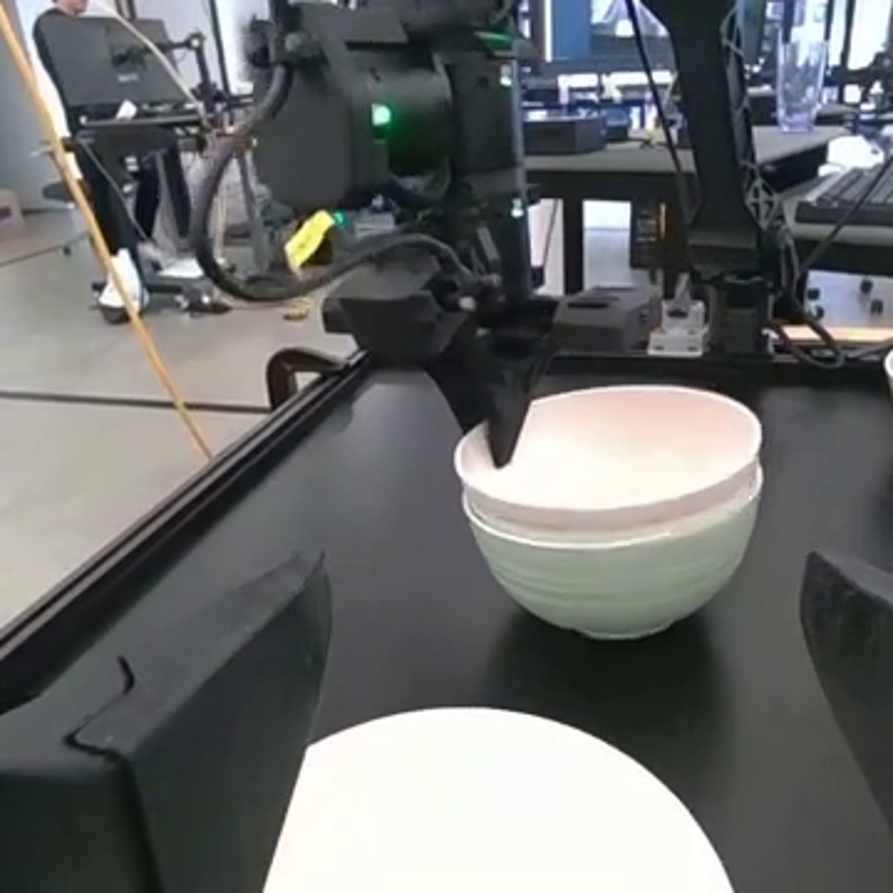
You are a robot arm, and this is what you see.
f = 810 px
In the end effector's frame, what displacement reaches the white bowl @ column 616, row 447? Shift 5.8 cm right, 10.1 cm down and 34.5 cm forward.
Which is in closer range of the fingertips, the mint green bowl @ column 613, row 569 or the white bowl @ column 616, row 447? That would be the mint green bowl.
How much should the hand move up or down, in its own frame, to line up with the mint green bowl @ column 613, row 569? You'd move 11.5 cm down.
